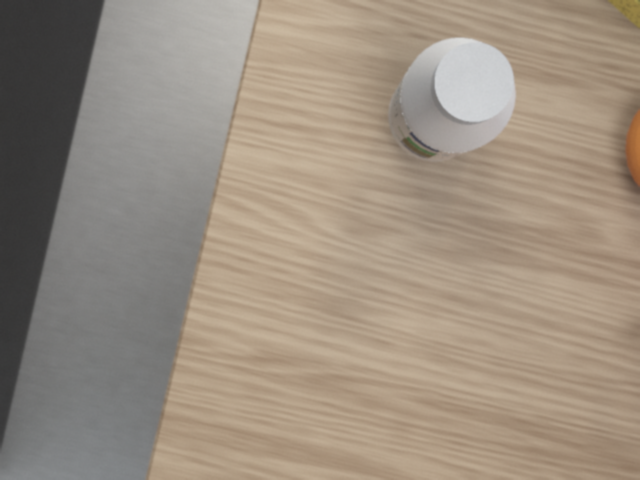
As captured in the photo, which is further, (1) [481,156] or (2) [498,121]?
(1) [481,156]

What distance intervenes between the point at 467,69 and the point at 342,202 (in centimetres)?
13.6

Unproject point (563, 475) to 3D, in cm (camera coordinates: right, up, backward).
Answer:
(12.6, -12.2, -46.5)

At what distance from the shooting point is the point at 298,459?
46.5 centimetres

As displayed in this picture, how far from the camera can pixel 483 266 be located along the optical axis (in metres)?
0.46

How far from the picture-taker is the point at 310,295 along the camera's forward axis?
1.515 ft

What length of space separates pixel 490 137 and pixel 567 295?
127 millimetres

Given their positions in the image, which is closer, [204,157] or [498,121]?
[498,121]

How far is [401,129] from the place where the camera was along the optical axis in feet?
1.36

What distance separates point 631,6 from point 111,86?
73.8 cm

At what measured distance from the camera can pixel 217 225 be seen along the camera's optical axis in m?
0.46

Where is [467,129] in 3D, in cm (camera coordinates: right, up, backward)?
(5.9, 4.4, -36.0)

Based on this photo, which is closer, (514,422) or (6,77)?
(514,422)

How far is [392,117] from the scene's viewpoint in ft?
1.42

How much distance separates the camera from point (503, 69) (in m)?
0.34

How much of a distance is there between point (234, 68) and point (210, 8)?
7.6 centimetres

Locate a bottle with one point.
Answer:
(452,100)

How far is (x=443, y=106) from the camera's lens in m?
0.34
